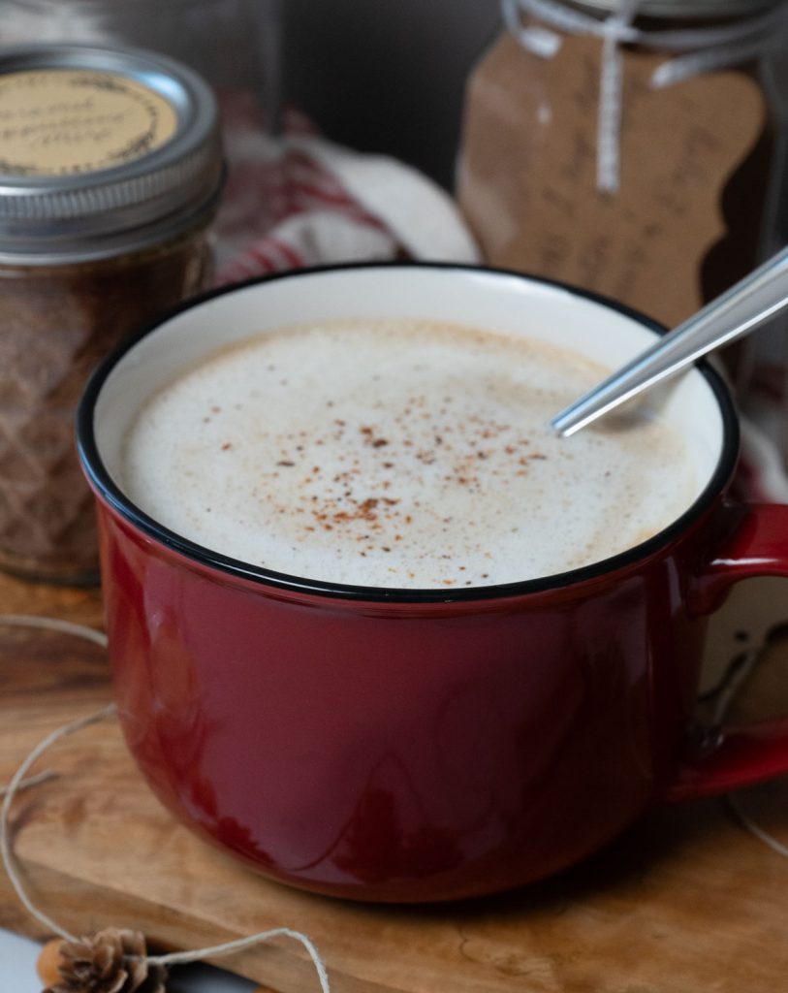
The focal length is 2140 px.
What depth would a depth sensor at the camera report for the black rim of mug at (394, 593)? A rough figure will do.
Answer: That's 33 centimetres.
Is distance camera to the hot drink at (400, 459) smaller than 20 centimetres? True or false?
Answer: False.
From the camera, how far is pixel (772, 701)? A rough figure will do.
Answer: It's roughly 43 centimetres from the lens.
Measure the straight-line distance from the black rim of mug at (394, 593) to the hot drink at (400, 459). A rough figure will do.
Answer: My estimate is 6 centimetres.
How far away from the viewer does pixel (591, 368) sit? A rough figure will do.
Answer: Roughly 42 centimetres from the viewpoint.
